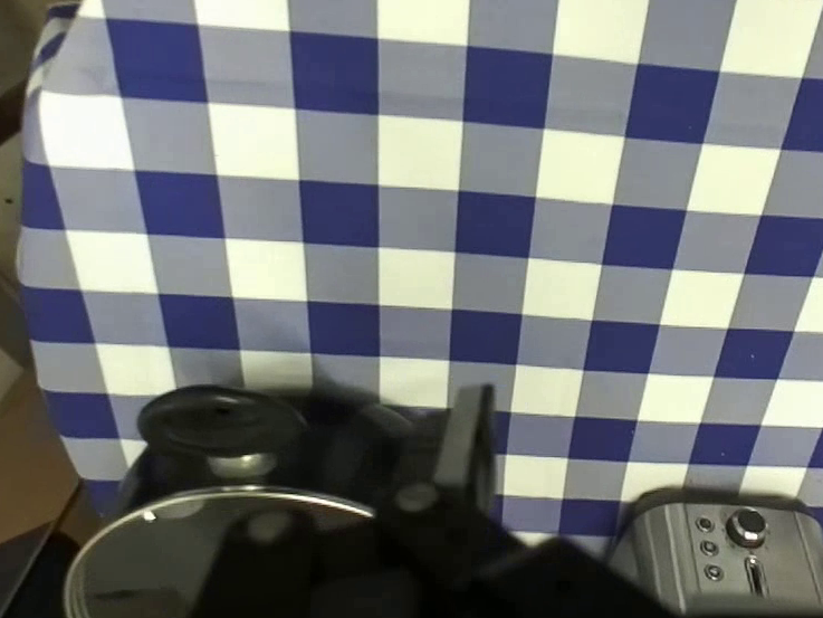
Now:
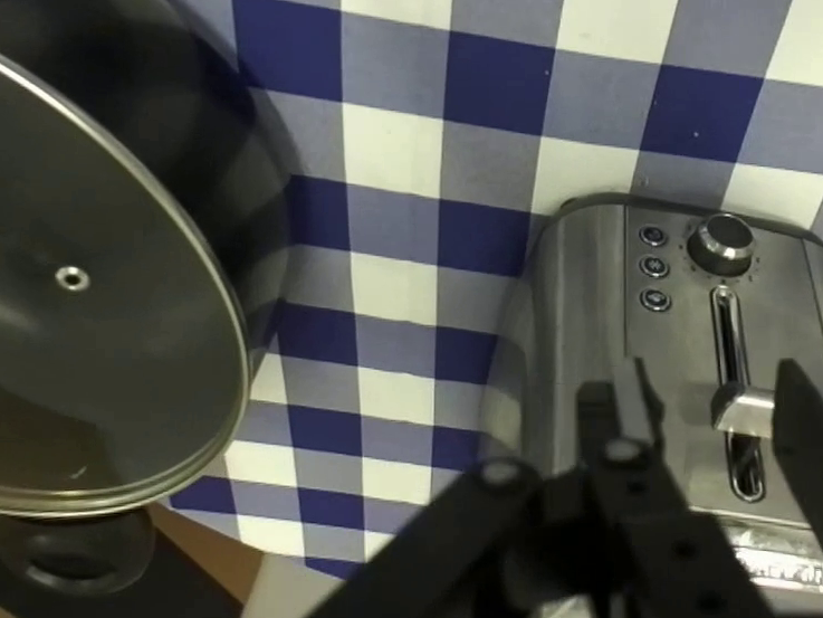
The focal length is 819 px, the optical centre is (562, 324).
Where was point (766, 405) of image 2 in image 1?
out of view
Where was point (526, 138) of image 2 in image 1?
[618, 463]
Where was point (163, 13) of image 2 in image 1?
[407, 429]
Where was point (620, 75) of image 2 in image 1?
[676, 429]
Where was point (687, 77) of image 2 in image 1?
[715, 428]
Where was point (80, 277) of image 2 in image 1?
hidden
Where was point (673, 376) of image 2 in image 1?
out of view
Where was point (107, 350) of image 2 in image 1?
out of view
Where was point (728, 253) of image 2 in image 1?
[752, 536]
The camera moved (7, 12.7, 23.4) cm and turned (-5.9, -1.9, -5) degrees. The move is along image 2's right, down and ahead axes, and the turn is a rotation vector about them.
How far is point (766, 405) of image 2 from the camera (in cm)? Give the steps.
In image 1: out of view, so can't triangulate
Depth by eye ≈ 26.0 cm
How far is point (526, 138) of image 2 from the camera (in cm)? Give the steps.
In image 1: (618, 463)
Lens distortion: small
Corrected for the turn = (618, 463) rotated by (5.9, 1.9, 5) degrees = (636, 383)
Shift in y = 383 - 138 = 245 px
Pixels from centre = 383 - 324 = 59 px
Depth = (focal length * move down - pixels from centre * move ahead) / shift = (819 * 12.7 - 59 * 23.4) / 245 = (10401.3 - 1380.6) / 245 = 9020.7 / 245 = 36.8 cm
